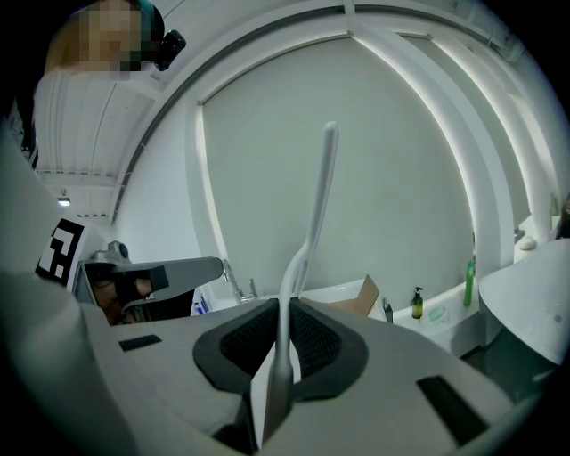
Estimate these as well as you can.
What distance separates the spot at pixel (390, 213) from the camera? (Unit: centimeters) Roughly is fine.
I'd say 56 cm.
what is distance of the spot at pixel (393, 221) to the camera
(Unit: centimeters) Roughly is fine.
Looks like 55 cm.
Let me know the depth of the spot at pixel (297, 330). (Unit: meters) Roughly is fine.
Approximately 0.09 m.
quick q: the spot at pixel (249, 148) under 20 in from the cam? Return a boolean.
false
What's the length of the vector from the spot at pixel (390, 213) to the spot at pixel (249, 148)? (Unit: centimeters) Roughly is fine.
It comes to 88 cm.
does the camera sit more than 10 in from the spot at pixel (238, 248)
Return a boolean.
true
